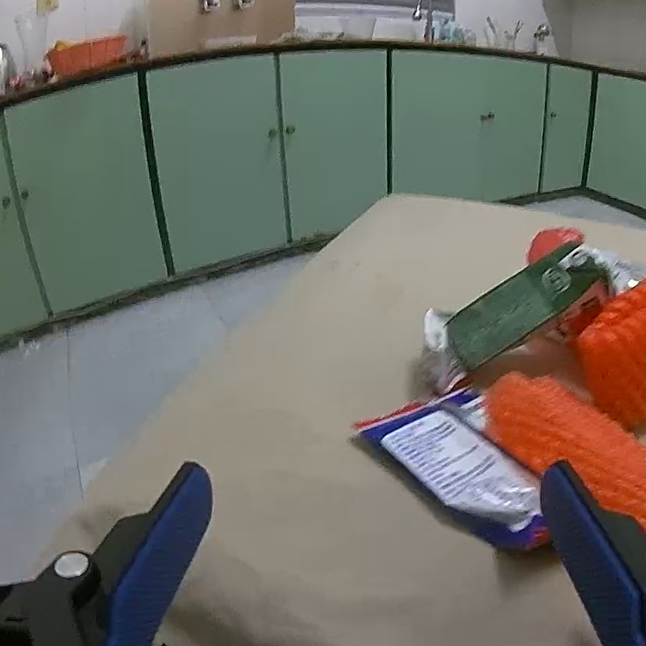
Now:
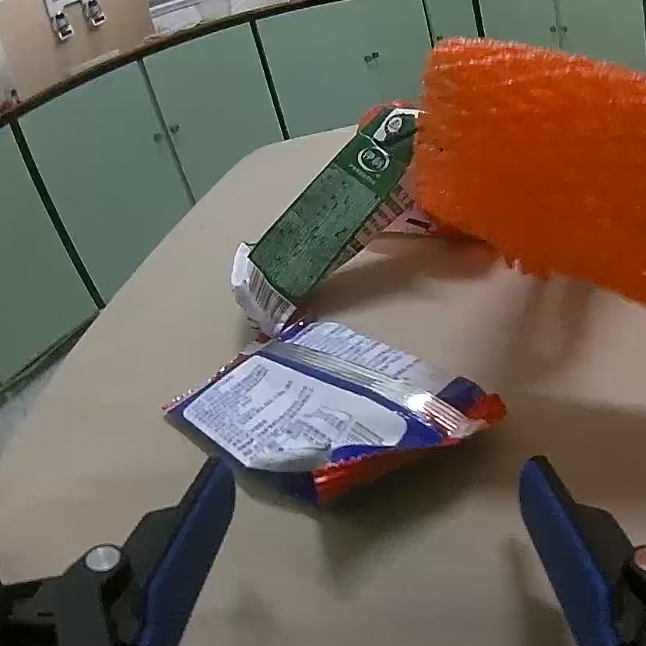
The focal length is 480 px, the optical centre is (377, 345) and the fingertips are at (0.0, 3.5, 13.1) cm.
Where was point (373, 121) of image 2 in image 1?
[561, 248]
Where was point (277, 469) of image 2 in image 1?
[479, 514]
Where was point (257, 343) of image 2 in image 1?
[433, 396]
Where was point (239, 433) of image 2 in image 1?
[438, 475]
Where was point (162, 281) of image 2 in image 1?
[326, 311]
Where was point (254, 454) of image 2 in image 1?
[454, 497]
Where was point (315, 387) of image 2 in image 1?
[498, 457]
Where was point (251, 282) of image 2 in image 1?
[444, 347]
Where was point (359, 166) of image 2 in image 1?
[543, 282]
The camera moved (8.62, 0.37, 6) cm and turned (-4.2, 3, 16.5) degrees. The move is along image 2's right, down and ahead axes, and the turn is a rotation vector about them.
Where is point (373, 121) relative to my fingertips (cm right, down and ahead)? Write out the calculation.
Match in image 1: (561, 248)
Lens distortion: too large to triangulate
Depth ~ 22.4 cm
Right of the camera ~ -0.2 cm
Down from the camera ~ -11.3 cm
From the fingertips = (right, down, depth) - fingertips = (-0.2, -11.3, 22.4) - (0.0, 3.5, 13.1) = (-0.2, -14.8, 9.3) cm
Between the fingers? no
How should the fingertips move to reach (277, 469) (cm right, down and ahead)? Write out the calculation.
Match in image 1: (479, 514)
Lens distortion: too large to triangulate
Depth ~ 14.9 cm
Right of the camera ~ -3.2 cm
Down from the camera ~ 4.0 cm
From the fingertips = (right, down, depth) - fingertips = (-3.2, 4.0, 14.9) - (0.0, 3.5, 13.1) = (-3.2, 0.5, 1.8) cm
Between the fingers? no
